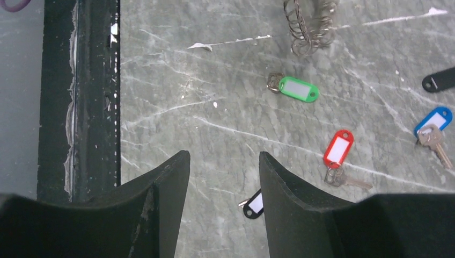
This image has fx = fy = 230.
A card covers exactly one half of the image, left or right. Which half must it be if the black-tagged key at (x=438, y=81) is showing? Left
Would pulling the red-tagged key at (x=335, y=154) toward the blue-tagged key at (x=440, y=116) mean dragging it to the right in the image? Yes
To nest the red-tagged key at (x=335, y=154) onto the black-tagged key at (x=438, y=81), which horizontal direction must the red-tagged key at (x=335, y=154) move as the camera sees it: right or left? Right
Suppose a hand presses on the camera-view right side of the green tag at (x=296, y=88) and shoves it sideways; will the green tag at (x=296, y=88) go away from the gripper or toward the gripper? Toward the gripper
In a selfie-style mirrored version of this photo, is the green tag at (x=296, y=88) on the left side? Yes
